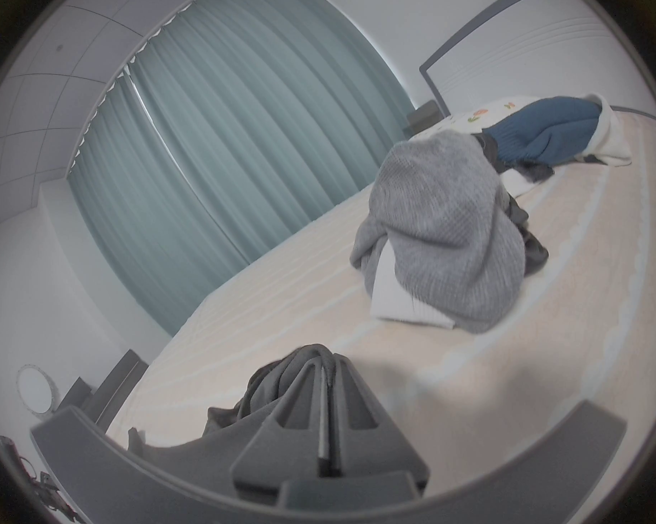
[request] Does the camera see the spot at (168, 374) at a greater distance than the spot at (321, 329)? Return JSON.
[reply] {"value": true}
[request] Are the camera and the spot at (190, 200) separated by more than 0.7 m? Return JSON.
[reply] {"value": true}
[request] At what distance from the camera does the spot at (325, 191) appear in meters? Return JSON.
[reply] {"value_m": 1.24}
